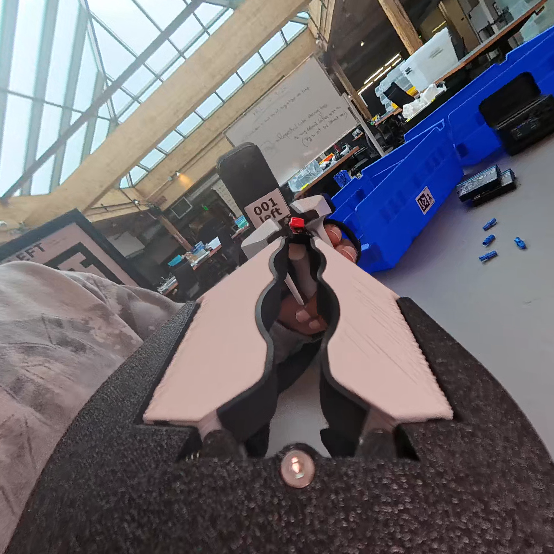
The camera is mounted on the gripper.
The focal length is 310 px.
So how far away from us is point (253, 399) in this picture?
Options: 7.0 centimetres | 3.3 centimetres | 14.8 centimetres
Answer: 7.0 centimetres
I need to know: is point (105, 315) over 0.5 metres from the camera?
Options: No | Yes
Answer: No
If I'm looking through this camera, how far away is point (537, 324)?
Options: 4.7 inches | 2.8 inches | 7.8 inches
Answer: 7.8 inches
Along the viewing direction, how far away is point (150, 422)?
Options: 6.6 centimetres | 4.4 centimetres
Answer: 6.6 centimetres
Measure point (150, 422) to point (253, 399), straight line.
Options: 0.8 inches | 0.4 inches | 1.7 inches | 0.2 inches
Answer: 0.8 inches
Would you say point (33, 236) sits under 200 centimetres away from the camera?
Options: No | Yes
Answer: Yes
